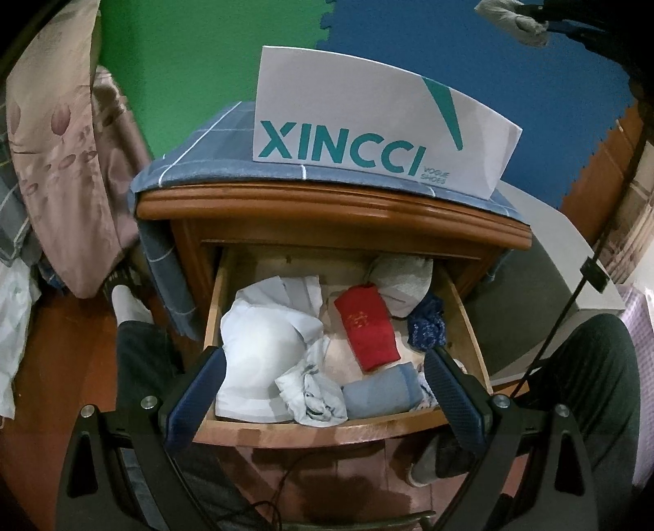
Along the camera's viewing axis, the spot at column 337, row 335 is 35.9cm out.
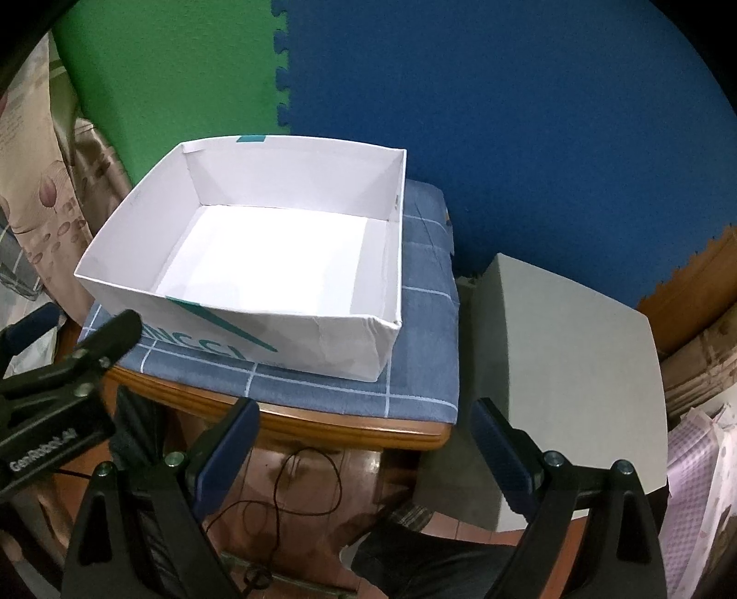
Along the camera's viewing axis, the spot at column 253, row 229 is 33.6cm out.
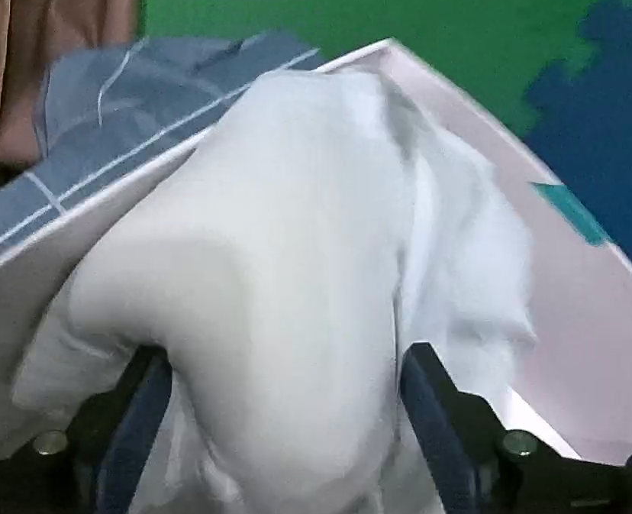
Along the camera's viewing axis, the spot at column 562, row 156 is 33.5cm out.
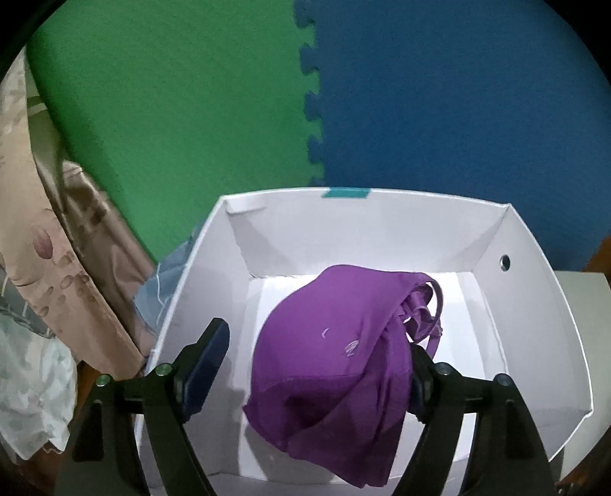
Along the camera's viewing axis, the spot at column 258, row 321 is 23.3cm out.
